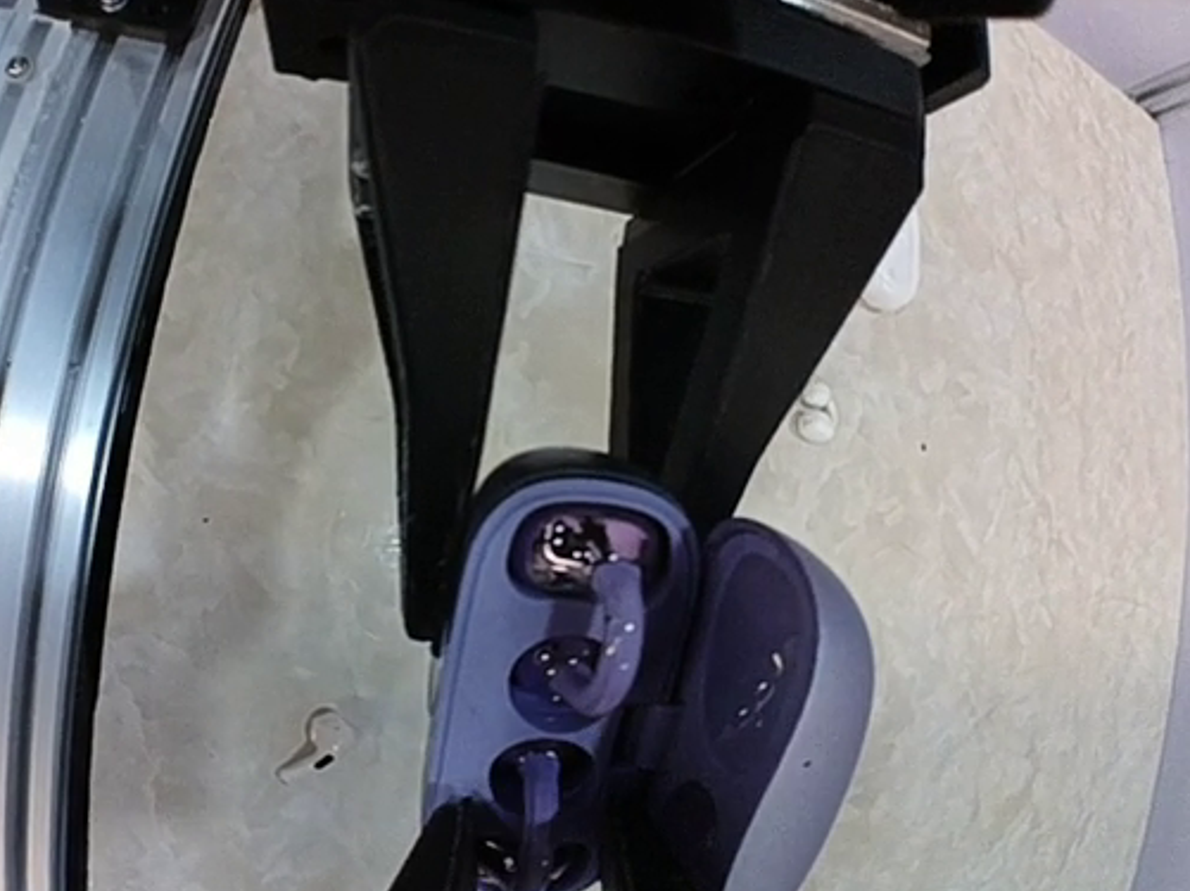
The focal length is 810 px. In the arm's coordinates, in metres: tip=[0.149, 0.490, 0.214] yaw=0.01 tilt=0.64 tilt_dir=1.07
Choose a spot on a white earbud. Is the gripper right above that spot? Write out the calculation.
White earbud: pixel (326, 732)
Going straight down, the gripper lands at: (537, 837)
Gap right in the image ≈ -0.007 m
Gap up in the image ≈ -0.038 m, ignoring height (the point only appears above the landing spot because of the viewpoint)
Image right, in the arm's axes = (cos(yaw), sin(yaw)) = (cos(0.01), sin(0.01)) = (1.000, 0.010)
Image up, in the arm's axes = (-sin(yaw), cos(yaw)) = (-0.010, 1.000)
Move = gap right × image right + gap up × image up = -0.007 × (1.000, 0.010) + (-0.038) × (-0.010, 1.000) = (-0.007, -0.038) m
Goal = tip + move = (0.149, 0.490) + (-0.007, -0.038) = (0.142, 0.452) m
Length of the move = √((-0.007)² + (-0.038)²) = 0.039 m
Lined up (within 0.02 m)? 0.039 ≥ 0.02, so no
